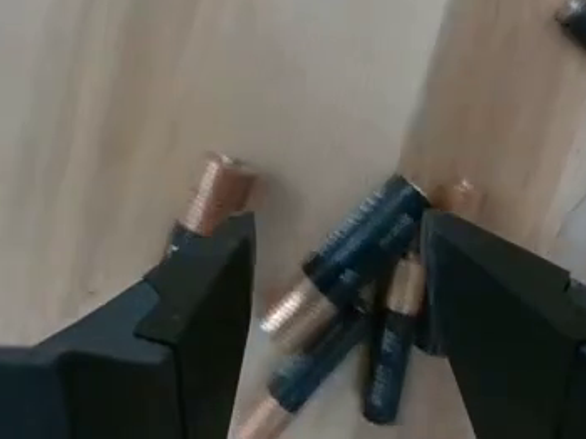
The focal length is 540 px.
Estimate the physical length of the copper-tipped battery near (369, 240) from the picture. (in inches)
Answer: That's around 2.0in.
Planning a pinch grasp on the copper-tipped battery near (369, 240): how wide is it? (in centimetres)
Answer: That'd be about 1.3cm.
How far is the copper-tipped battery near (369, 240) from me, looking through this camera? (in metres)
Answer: Close to 0.125m.
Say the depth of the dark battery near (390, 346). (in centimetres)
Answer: About 13.1cm.
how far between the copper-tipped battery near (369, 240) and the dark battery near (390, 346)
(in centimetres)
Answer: Around 2.8cm, point to point.
